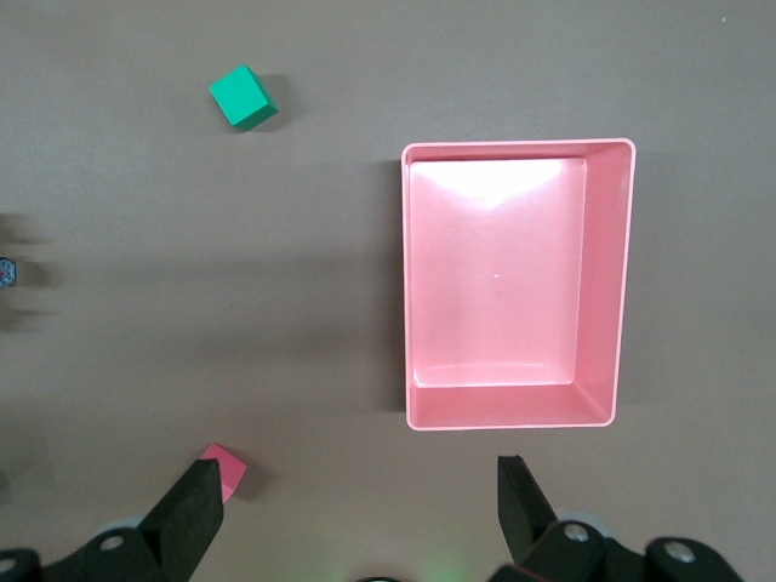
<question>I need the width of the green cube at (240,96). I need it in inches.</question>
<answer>2.0</answer>
